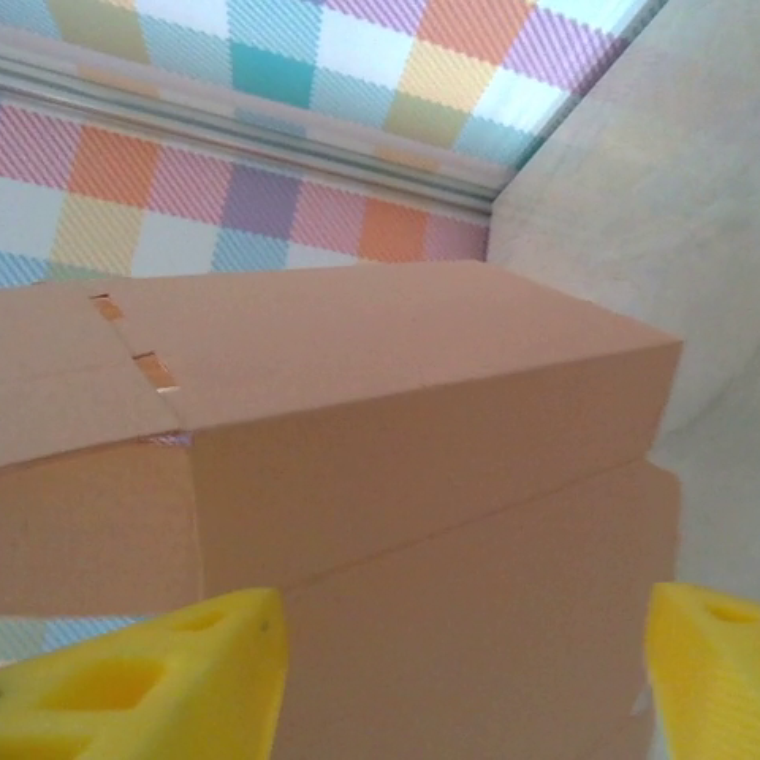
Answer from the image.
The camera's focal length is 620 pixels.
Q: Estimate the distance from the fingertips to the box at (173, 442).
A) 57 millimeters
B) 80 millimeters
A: A) 57 millimeters
